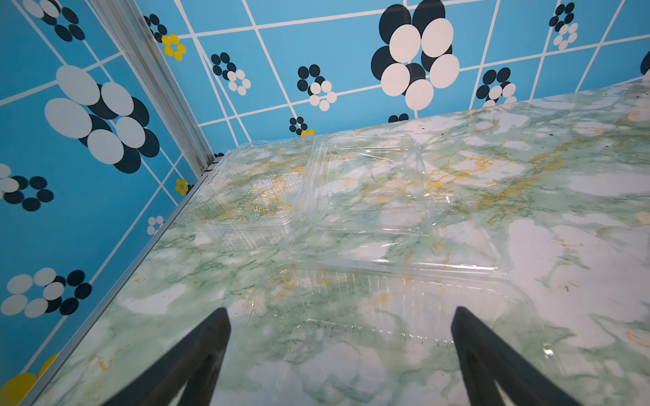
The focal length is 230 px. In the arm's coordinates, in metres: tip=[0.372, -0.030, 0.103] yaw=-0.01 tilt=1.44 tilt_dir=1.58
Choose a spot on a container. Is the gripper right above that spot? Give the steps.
Container: at (341, 336)
Spot straight below the gripper: (359, 400)
Error right in the picture ≈ -0.010 m
Error up in the picture ≈ 0.038 m
Picture right, in the arm's axes = (cos(yaw), sin(yaw)) = (cos(-0.01), sin(-0.01)) = (1.000, -0.010)
Picture up, in the arm's axes = (-sin(yaw), cos(yaw)) = (0.010, 1.000)
Move = error right · picture right + error up · picture up = -0.010 · (1.000, -0.010) + 0.038 · (0.010, 1.000) = (-0.010, 0.038) m
Target = tip + move = (0.372, -0.030) + (-0.010, 0.038) = (0.362, 0.008) m
Distance to move = √((-0.010)² + 0.038²) = 0.039 m
Lined up (within 0.02 m)? 0.039 ≥ 0.02, so no
